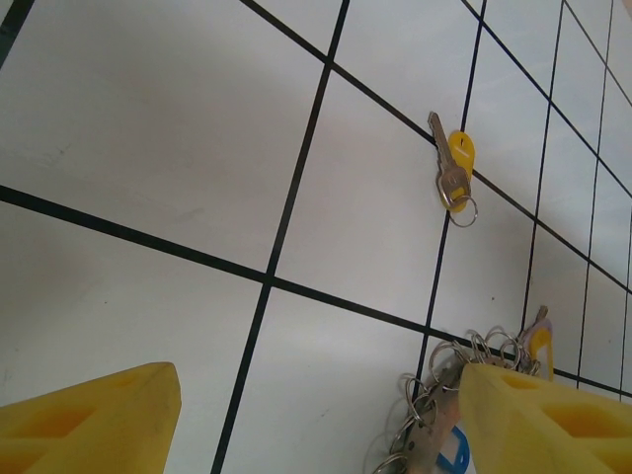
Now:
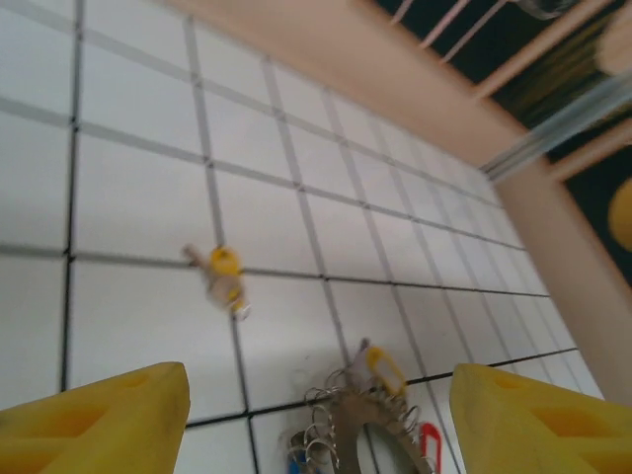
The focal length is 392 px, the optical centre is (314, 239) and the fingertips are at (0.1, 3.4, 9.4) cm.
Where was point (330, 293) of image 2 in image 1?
[533, 241]
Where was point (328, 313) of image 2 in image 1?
[527, 262]
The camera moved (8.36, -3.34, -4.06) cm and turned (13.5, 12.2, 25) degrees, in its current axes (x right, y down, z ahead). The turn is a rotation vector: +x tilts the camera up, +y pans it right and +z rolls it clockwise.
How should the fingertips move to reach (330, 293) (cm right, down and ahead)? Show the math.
Match in image 1: (533, 241)
Lens distortion: small
Corrected for the turn = (533, 241) rotated by (-13.5, -12.2, -25) degrees = (438, 259)
Shift in x = 438 - 330 = 108 px
Pixels from centre = 438 - 314 = 124 px
Depth = (focal length * move right - pixels from centre * move ahead) / shift = (392 * 8.36 - 124 * (-4.06)) / 108 = (3277.12 - (-503.44)) / 108 = 3780.56 / 108 = 35.0 cm
Right of the camera = (x - centre x) * depth / focal length = (330 - 314) * 35.0 / 392 = 1.4 cm
Down from the camera = (y - centre y) * depth / focal length = (293 - 239) * 35.0 / 392 = 4.8 cm
Offset = (right, down, depth) - fingertips = (1.4, 4.8, 35.0) - (0.1, 3.4, 9.4) = (1.3, 1.4, 25.6) cm
Between the fingers? no
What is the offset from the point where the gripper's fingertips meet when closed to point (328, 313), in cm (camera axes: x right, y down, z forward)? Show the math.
Match in image 1: (527, 262)
Lens distortion: small
Corrected for the turn = (527, 262) rotated by (-13.5, -12.2, -25) degrees = (443, 279)
Shift in x = 443 - 328 = 115 px
Pixels from centre = 443 - 314 = 129 px
Depth = (focal length * move right - pixels from centre * move ahead) / shift = (392 * 8.36 - 129 * (-4.06)) / 115 = (3277.12 - (-523.74)) / 115 = 3800.86 / 115 = 33.1 cm
Right of the camera = (x - centre x) * depth / focal length = (328 - 314) * 33.1 / 392 = 1.2 cm
Down from the camera = (y - centre y) * depth / focal length = (313 - 239) * 33.1 / 392 = 6.2 cm
Offset = (right, down, depth) - fingertips = (1.2, 6.2, 33.1) - (0.1, 3.4, 9.4) = (1.1, 2.8, 23.7) cm
Between the fingers? no
